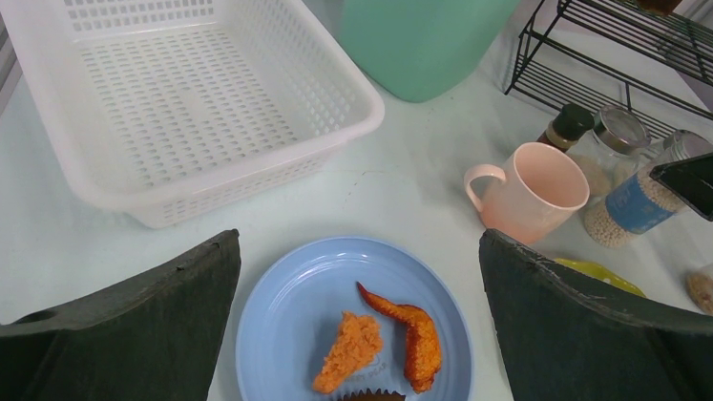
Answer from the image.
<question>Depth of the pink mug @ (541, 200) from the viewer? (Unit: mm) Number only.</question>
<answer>399</answer>
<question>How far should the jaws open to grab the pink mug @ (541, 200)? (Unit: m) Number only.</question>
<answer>0.12</answer>
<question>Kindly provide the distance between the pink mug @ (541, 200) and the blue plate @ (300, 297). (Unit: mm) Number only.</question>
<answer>247</answer>
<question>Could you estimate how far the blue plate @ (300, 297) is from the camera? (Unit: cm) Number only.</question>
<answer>36</answer>
